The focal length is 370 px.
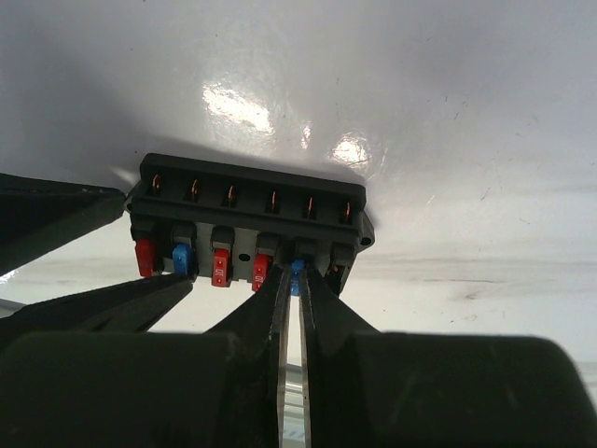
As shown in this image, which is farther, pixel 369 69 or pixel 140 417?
pixel 369 69

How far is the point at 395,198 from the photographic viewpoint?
0.162 meters

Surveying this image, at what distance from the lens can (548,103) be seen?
0.127 meters

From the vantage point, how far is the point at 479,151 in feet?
0.468

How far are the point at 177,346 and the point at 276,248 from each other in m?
0.110

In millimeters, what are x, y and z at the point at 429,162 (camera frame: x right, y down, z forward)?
(52, -26, 148)

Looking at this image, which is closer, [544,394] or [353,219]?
[544,394]

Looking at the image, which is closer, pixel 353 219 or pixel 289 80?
pixel 289 80

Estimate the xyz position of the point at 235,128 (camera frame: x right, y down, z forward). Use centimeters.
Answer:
(-2.5, -3.8, 14.1)

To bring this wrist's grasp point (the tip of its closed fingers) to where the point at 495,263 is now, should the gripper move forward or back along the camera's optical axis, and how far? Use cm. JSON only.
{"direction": "forward", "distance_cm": 4.2}

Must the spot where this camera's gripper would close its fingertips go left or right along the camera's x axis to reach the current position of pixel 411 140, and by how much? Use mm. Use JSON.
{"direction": "right", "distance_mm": 48}

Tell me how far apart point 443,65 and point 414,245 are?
0.296 feet

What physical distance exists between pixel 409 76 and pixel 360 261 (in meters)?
0.101

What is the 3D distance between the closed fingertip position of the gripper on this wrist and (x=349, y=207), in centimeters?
3.6

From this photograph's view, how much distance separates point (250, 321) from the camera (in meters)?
0.085

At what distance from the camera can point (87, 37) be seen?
0.392 ft

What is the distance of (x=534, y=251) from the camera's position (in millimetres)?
183

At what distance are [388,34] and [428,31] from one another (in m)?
0.012

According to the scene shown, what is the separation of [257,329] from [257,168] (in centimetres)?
8.9

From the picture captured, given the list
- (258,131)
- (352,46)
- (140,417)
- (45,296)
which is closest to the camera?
(140,417)

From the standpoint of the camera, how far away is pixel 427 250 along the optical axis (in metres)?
0.186

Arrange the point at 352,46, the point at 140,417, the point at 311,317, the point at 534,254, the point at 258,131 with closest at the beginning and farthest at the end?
the point at 140,417 < the point at 311,317 < the point at 352,46 < the point at 258,131 < the point at 534,254

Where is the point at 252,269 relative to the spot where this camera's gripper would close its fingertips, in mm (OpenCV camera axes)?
(-15, 0, 9)

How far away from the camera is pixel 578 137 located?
0.446ft

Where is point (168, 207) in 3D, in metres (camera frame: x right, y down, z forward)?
(-0.052, -0.007, 0.143)

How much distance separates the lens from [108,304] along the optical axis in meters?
0.117
